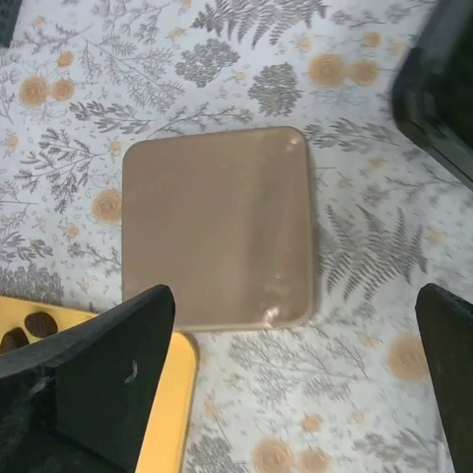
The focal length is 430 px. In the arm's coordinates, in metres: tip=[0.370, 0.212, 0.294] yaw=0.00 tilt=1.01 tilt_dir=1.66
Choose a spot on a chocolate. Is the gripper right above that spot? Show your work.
Chocolate: pixel (41, 325)
Spot straight below the gripper: (340, 295)
Offset right in the image ≈ -0.325 m
Offset up in the image ≈ -0.030 m
Image right, in the arm's axes = (cos(yaw), sin(yaw)) = (cos(0.00), sin(0.00)) = (1.000, 0.000)
Image up, in the arm's axes = (-sin(yaw), cos(yaw)) = (0.000, 1.000)
Move = offset right × image right + offset up × image up = -0.325 × (1.000, 0.000) + (-0.030) × (0.000, 1.000) = (-0.325, -0.030) m
Target = tip + move = (0.370, 0.212) + (-0.325, -0.030) = (0.045, 0.182) m
Length of the move = √((-0.325)² + (-0.030)²) = 0.326 m
Lined up (within 0.02 m)? 0.326 ≥ 0.02, so no
